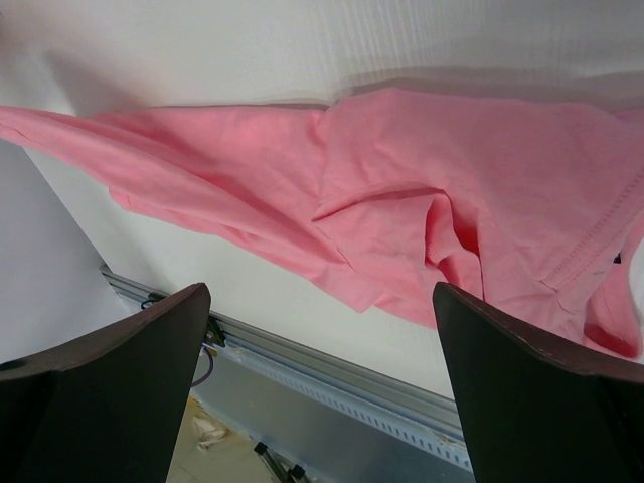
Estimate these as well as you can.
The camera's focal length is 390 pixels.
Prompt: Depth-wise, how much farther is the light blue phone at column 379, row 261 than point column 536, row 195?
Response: This photo doesn't show any light blue phone.

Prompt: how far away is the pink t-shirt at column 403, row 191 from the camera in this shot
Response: About 234 mm.

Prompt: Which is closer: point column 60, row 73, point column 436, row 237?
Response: Point column 436, row 237, by the look of it.

